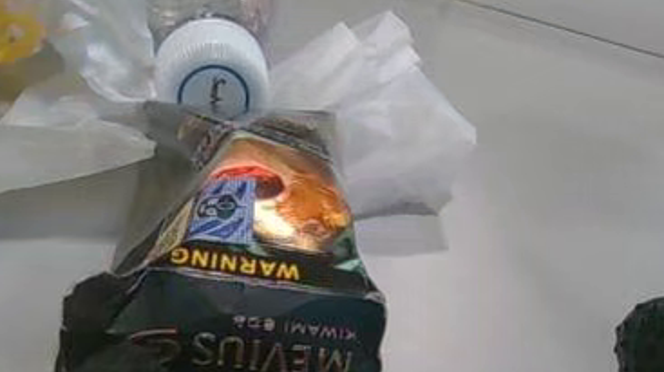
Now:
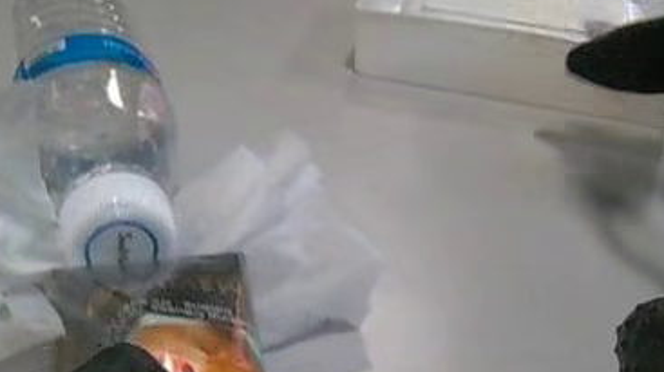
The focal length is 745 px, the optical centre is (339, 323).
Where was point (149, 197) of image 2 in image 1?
[247, 46]
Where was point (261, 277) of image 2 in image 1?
[349, 146]
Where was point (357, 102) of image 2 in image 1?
[454, 20]
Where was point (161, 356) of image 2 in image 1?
[251, 168]
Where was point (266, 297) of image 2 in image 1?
[353, 165]
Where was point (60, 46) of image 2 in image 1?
out of view
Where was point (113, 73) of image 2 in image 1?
out of view
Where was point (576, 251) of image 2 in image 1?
out of view
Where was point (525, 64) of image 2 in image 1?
out of view
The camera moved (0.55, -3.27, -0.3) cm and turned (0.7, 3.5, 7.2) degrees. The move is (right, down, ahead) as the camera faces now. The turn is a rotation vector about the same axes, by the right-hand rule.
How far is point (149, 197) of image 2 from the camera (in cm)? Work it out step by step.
Same point in image 1: (247, 46)
Lens distortion: small
With the camera's turn undone = (247, 46) rotated by (-0.7, -3.5, -7.2) degrees = (167, 70)
Shift in y = 70 - 197 = -127 px
Pixels from centre = 70 - 323 = -253 px
Depth = (focal length · move down - pixels from centre · move ahead) / shift = (745 · (-3.27) - (-253) · (-0.3)) / (-127) = (-2436.15 - 75.9) / (-127) = -2512.05 / (-127) = 19.8 cm
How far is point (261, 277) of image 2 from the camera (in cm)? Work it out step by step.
Same point in image 1: (349, 146)
Lens distortion: small
With the camera's turn undone = (349, 146) rotated by (-0.7, -3.5, -7.2) degrees = (282, 158)
Shift in y = 158 - 277 = -119 px
Pixels from centre = 158 - 323 = -165 px
Depth = (focal length · move down - pixels from centre · move ahead) / shift = (745 · (-3.27) - (-165) · (-0.3)) / (-119) = (-2436.15 - 49.5) / (-119) = -2485.65 / (-119) = 20.9 cm
